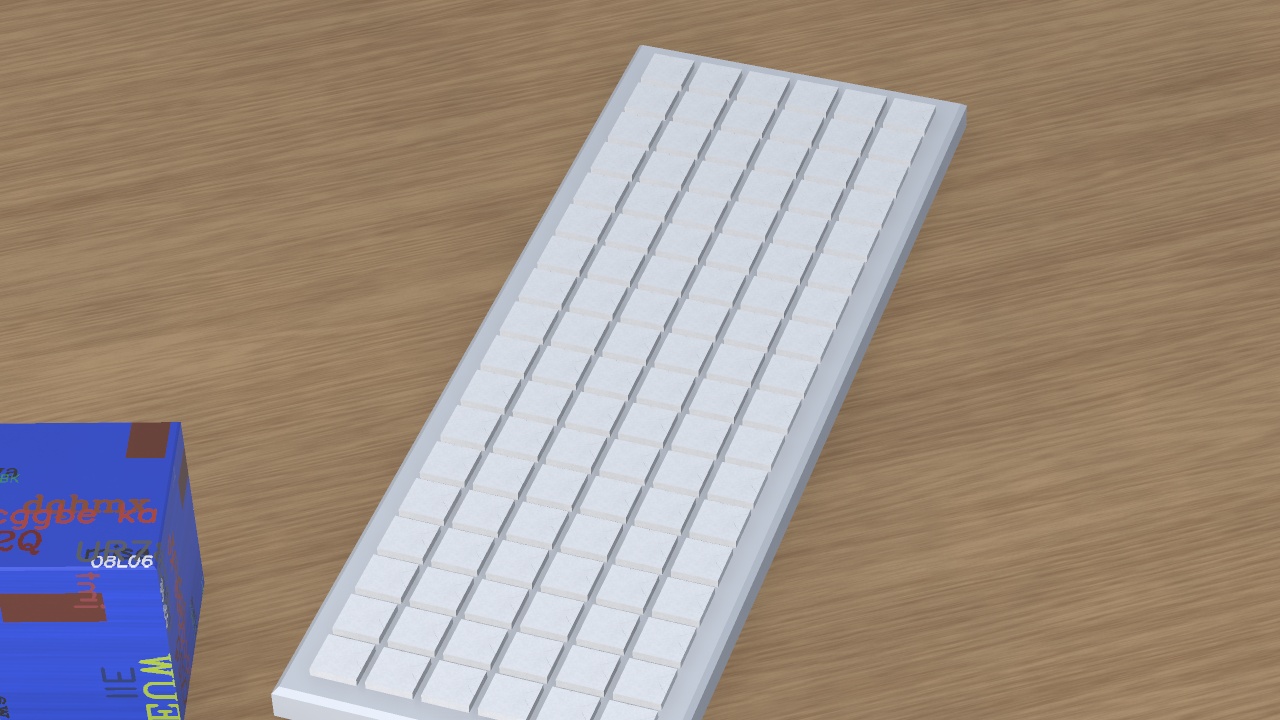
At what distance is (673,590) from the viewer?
1.18 meters

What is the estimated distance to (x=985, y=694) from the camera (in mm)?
1163

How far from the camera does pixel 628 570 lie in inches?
46.66

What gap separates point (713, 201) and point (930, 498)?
158 millimetres

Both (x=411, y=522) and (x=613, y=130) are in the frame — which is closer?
(x=411, y=522)

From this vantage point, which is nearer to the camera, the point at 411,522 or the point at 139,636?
the point at 139,636

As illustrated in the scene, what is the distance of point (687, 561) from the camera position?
3.897ft

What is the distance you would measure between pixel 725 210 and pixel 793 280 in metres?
0.05

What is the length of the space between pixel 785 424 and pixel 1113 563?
0.393ft

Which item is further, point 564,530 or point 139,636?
point 564,530

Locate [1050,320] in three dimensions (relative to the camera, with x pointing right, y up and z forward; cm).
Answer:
(14.6, 1.4, 129.8)

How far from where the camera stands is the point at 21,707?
3.784ft

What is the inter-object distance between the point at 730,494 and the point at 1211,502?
0.16 m

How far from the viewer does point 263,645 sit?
1.19 m

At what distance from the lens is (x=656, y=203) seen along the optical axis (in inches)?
52.22

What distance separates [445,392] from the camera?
125.7 cm

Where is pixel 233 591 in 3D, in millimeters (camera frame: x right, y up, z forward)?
(-134, -76, 1207)
